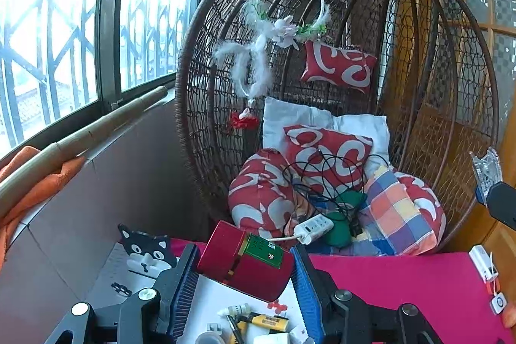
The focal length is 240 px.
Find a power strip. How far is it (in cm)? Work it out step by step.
Location: (313, 229)
Endpoints: (296, 224), (307, 245)
Apparent size = √((307 − 296)² + (245 − 224)²) = 24 px
True size ≈ 5.8 cm
Distance from the camera = focal length × true size ÷ apparent size = 240 × 5.8 ÷ 24 = 58.0 cm
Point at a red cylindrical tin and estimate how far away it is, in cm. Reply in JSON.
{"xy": [247, 262], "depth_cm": 9.8}
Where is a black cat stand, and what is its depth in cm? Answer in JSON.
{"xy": [148, 247], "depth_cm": 42.1}
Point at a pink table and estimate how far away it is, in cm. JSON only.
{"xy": [399, 289], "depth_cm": 45.7}
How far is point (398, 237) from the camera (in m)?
0.586
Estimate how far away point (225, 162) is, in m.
0.712
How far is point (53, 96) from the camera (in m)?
0.415
